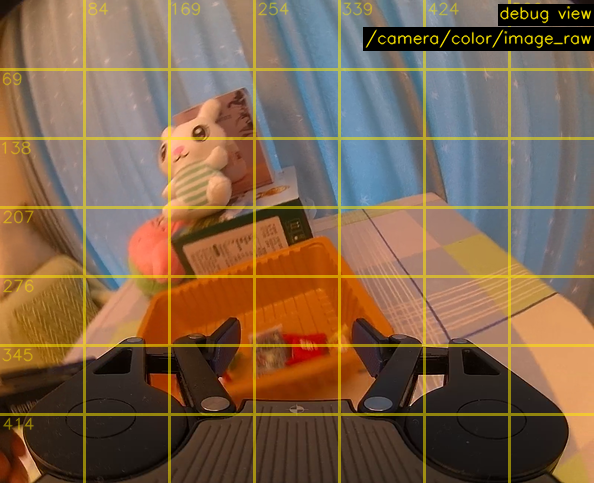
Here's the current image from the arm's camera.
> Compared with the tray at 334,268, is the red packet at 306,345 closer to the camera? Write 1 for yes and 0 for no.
1
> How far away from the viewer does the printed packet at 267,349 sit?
The camera is 28.8 centimetres from the printed packet at 267,349.
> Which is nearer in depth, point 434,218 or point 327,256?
The nearer one is point 327,256.
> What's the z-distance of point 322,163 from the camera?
I'd say 60.7 centimetres.
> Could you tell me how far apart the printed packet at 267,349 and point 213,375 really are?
It comes to 22.9 centimetres.
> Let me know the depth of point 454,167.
I'd estimate 58.1 centimetres.
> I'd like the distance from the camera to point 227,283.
Around 37.9 centimetres.
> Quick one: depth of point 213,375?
7.0 centimetres or so.
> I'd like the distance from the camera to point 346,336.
28.0 centimetres.
